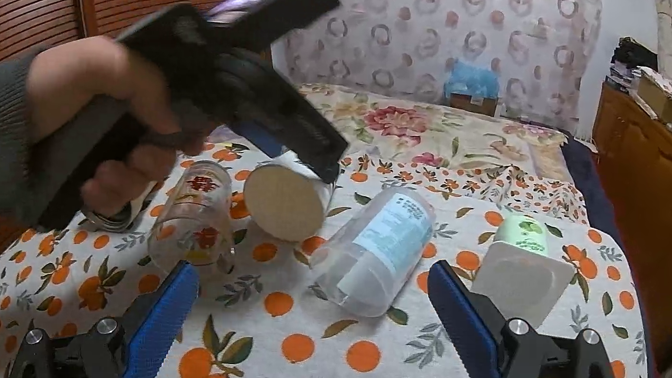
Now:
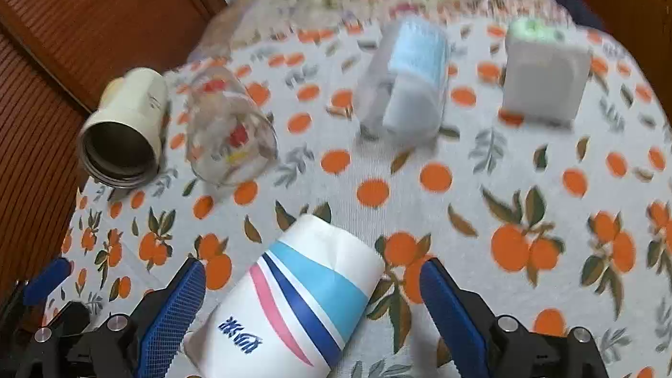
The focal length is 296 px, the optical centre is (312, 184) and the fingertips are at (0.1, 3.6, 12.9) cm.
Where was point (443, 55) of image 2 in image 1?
[421, 239]
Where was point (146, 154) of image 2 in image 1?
[127, 206]
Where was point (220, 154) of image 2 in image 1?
[185, 244]
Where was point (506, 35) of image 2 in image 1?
[500, 227]
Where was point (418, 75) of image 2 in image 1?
[381, 258]
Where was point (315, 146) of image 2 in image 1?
[267, 281]
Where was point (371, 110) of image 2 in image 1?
[332, 269]
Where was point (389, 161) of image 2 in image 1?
[326, 324]
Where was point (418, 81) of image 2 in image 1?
[380, 263]
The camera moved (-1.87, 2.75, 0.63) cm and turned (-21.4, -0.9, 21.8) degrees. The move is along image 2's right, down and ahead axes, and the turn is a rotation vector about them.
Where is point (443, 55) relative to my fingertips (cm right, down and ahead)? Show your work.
Match in image 1: (421, 239)
Lens distortion: too large to triangulate
Depth: about 17.5 cm
Right of the camera: about 9.0 cm
Down from the camera: about -8.9 cm
From the fingertips = (right, down, depth) - fingertips = (9.0, -8.9, 17.5) - (0.1, 3.6, 12.9) = (8.9, -12.5, 4.6) cm
Between the fingers? no
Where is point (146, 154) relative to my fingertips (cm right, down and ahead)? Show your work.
Match in image 1: (127, 206)
Lens distortion: too large to triangulate
Depth: about 29.5 cm
Right of the camera: about -18.7 cm
Down from the camera: about -3.4 cm
From the fingertips = (right, down, depth) - fingertips = (-18.7, -3.4, 29.5) - (0.1, 3.6, 12.9) = (-18.8, -7.0, 16.6) cm
Between the fingers? no
